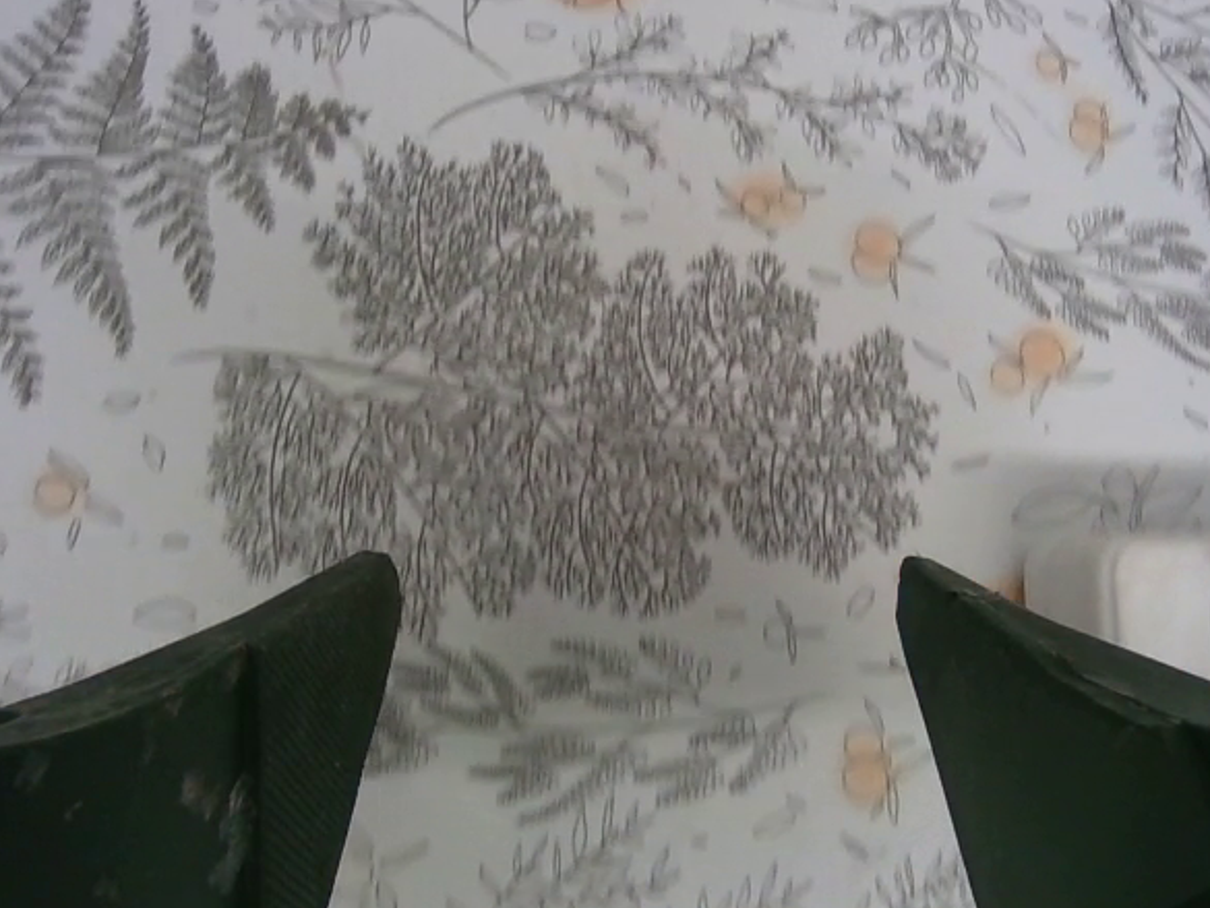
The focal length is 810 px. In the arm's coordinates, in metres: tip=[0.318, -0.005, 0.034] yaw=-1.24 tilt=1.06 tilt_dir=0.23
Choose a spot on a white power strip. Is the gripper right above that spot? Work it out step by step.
White power strip: pixel (1194, 592)
Where the gripper would land: (627, 577)
Offset right in the picture: about 0.108 m
Offset up in the picture: about -0.004 m
Picture right, in the arm's axes = (cos(yaw), sin(yaw)) = (cos(-1.24), sin(-1.24)) = (0.325, -0.946)
Picture up, in the arm's axes = (-sin(yaw), cos(yaw)) = (0.946, 0.325)
Move = offset right * picture right + offset up * picture up = 0.108 * (0.325, -0.946) + (-0.004) * (0.946, 0.325) = (0.031, -0.103) m
Target = tip + move = (0.318, -0.005) + (0.031, -0.103) = (0.349, -0.108) m
Length of the move = sqrt(0.031^2 + (-0.103)^2) = 0.108 m
Lined up (within 0.02 m)? 0.108 >= 0.02, so no
